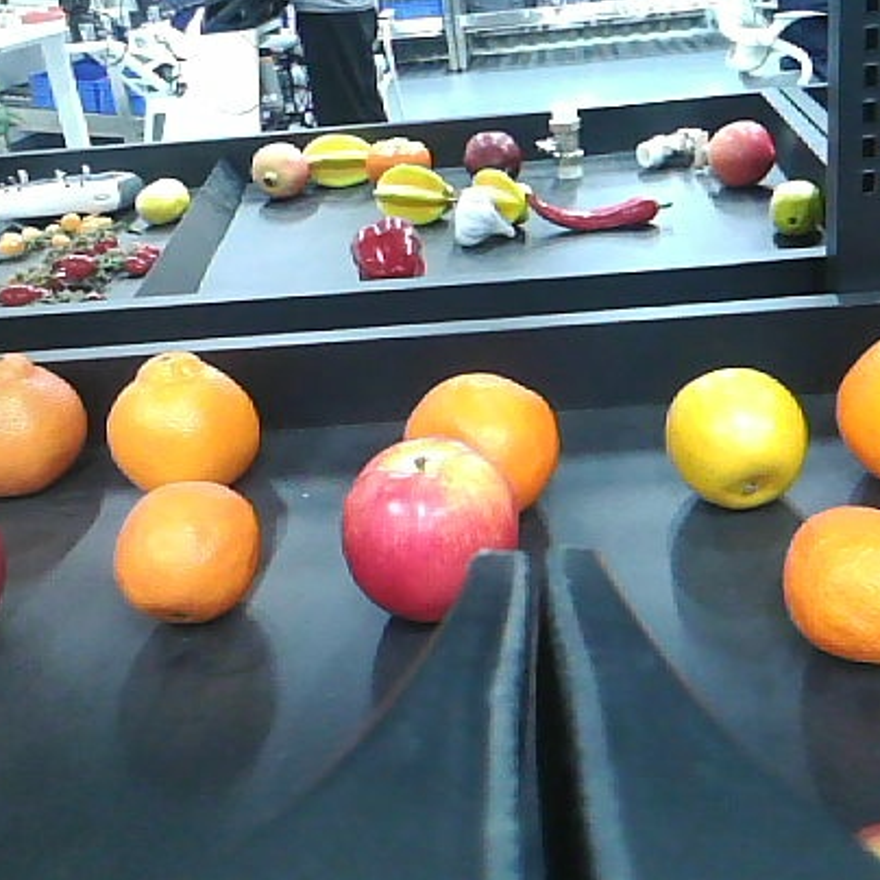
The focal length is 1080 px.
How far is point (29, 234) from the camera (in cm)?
134.8
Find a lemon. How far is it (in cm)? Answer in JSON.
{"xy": [737, 425], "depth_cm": 62.3}
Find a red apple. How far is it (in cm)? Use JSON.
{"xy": [428, 504], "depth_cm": 55.0}
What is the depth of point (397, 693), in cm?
8.7
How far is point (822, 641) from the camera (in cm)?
50.7
